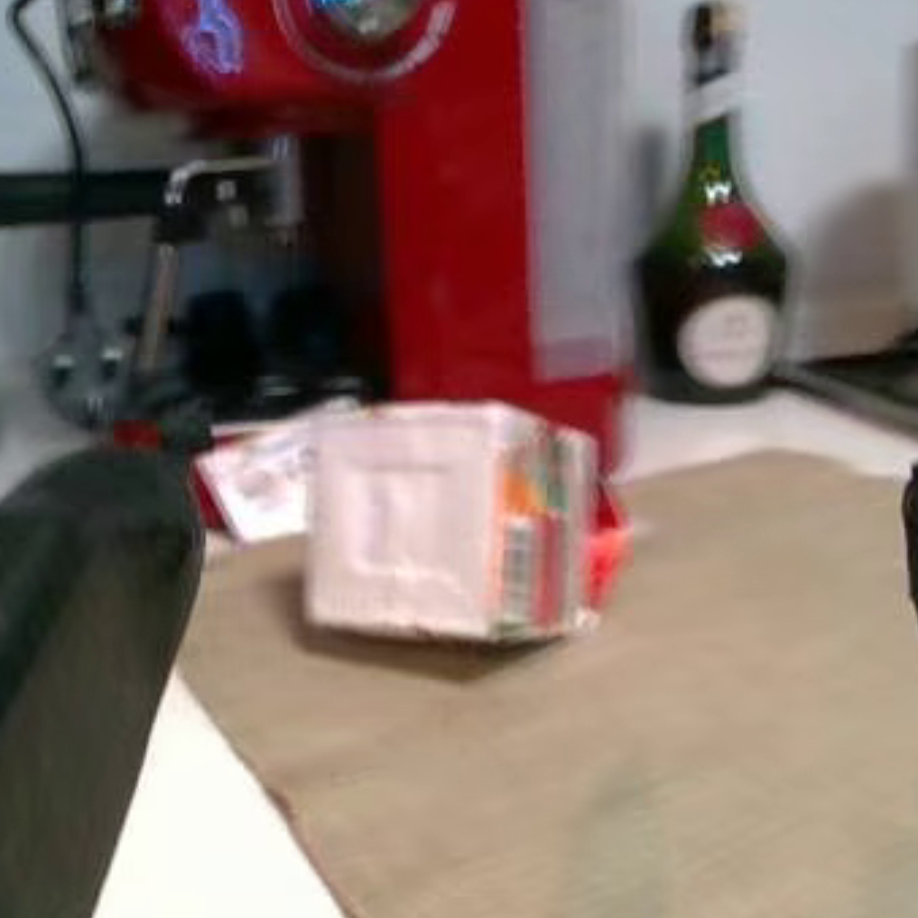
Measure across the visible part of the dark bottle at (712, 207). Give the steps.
True size ≈ 23.6 cm
Endpoints: (712, 4), (712, 402)
Apparent size = 402 - 4 = 398 px
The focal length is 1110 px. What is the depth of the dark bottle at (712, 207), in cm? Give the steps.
Depth = focal length × true size / apparent size = 1110 × 23.6 / 398 = 65.8 cm
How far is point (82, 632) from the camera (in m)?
0.07
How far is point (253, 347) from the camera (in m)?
0.65
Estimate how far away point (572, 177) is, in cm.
51.1
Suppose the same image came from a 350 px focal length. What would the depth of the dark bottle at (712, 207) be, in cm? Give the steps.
Depth = focal length × true size / apparent size = 350 × 23.6 / 398 = 20.8 cm
